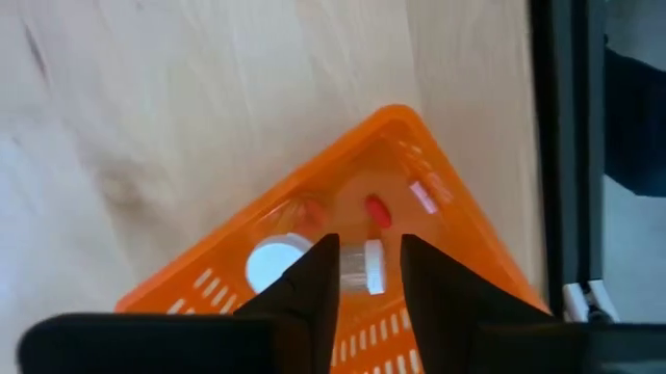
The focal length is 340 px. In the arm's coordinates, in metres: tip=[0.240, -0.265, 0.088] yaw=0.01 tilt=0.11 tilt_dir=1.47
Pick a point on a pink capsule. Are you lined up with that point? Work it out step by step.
Pink capsule: pixel (424, 194)
Where the gripper would land: (354, 197)
Offset right in the image ≈ 0.035 m
Offset up in the image ≈ 0.002 m
Image right, in the arm's axes = (cos(yaw), sin(yaw)) = (cos(0.01), sin(0.01)) = (1.000, 0.010)
Image up, in the arm's axes = (-sin(yaw), cos(yaw)) = (-0.010, 1.000)
Move = offset right × image right + offset up × image up = 0.035 × (1.000, 0.010) + 0.002 × (-0.010, 1.000) = (0.035, 0.002) m
New position = tip + move = (0.240, -0.265) + (0.035, 0.002) = (0.275, -0.263) m
Length of the move = √(0.035² + 0.002²) = 0.035 m
Lined up (within 0.02 m)? 0.035 ≥ 0.02, so no
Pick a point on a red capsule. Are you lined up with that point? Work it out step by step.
Red capsule: pixel (377, 212)
Where the gripper would land: (354, 197)
Offset right in the image ≈ 0.012 m
Offset up in the image ≈ -0.007 m
Image right, in the arm's axes = (cos(yaw), sin(yaw)) = (cos(0.01), sin(0.01)) = (1.000, 0.010)
Image up, in the arm's axes = (-sin(yaw), cos(yaw)) = (-0.010, 1.000)
Move = offset right × image right + offset up × image up = 0.012 × (1.000, 0.010) + (-0.007) × (-0.010, 1.000) = (0.012, -0.007) m
New position = tip + move = (0.240, -0.265) + (0.012, -0.007) = (0.252, -0.272) m
Length of the move = √(0.012² + (-0.007)²) = 0.014 m
Lined up (within 0.02 m)? 0.014 < 0.02, so yes
